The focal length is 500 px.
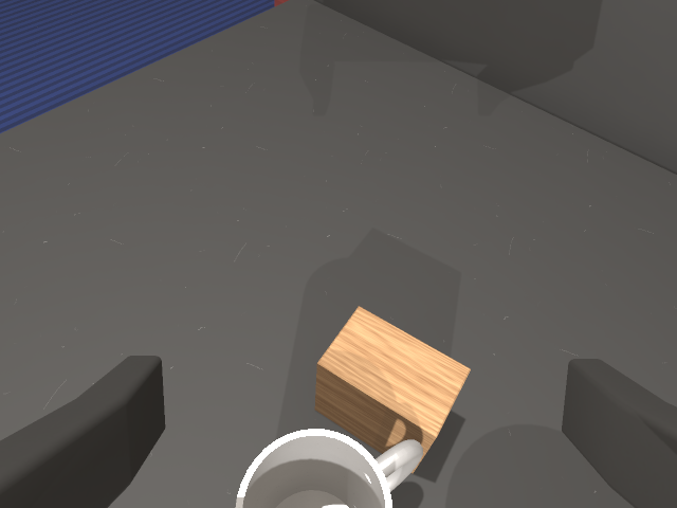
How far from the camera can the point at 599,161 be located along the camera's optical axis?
0.537 meters

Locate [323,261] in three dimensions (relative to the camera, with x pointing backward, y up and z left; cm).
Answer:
(-43.3, -0.7, 1.3)

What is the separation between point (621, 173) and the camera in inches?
20.75

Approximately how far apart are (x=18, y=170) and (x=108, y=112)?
0.112 meters

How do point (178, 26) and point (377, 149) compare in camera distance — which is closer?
point (377, 149)

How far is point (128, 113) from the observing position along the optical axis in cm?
54.2

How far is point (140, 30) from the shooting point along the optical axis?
2.295 meters

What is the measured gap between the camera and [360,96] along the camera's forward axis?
1.919ft

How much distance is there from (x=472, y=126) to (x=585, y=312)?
9.79 inches

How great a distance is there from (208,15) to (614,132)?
2310 millimetres

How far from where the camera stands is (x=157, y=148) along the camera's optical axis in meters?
0.510

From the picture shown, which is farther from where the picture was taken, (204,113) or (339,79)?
(339,79)

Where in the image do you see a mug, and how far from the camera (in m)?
[325,472], 0.281 m

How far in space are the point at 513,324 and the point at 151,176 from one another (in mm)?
361

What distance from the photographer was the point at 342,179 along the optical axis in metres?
0.498

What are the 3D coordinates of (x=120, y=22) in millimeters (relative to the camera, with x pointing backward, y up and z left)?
(-2325, 1082, 1022)

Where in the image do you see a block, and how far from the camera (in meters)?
(386,384), 0.286 meters

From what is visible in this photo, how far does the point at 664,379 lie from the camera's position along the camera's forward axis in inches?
15.04

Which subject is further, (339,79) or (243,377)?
(339,79)
